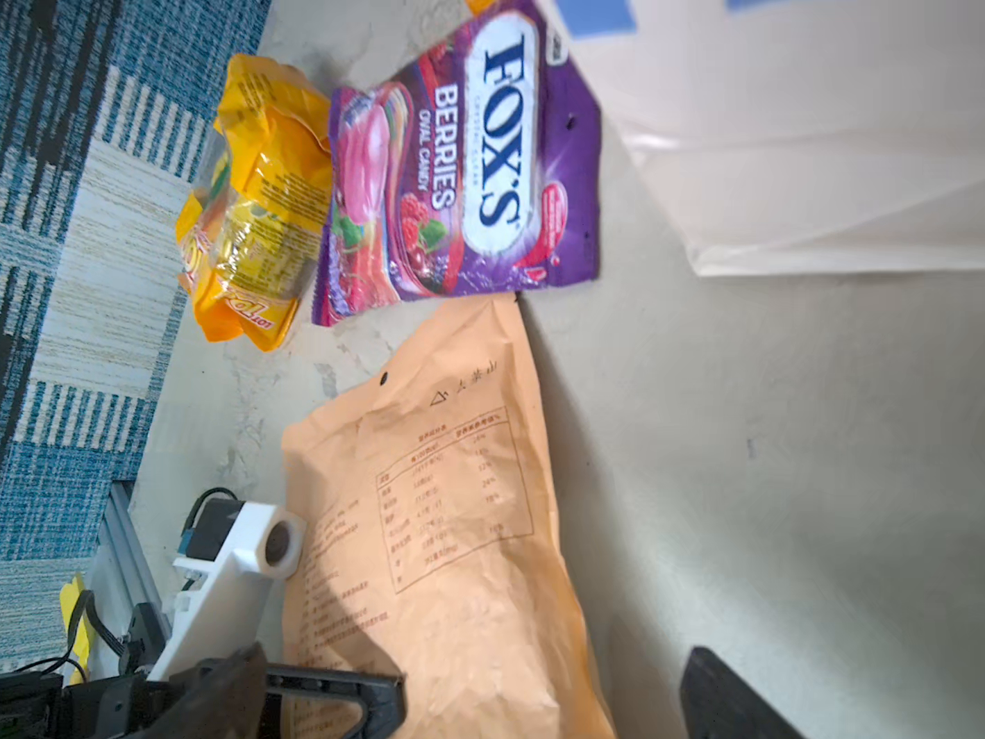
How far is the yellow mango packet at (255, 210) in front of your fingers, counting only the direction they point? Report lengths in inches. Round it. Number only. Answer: 10
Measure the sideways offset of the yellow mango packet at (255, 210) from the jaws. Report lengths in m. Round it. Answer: left 0.13
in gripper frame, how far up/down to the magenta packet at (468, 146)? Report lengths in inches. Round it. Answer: up 4
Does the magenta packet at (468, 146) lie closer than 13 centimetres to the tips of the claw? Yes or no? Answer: no
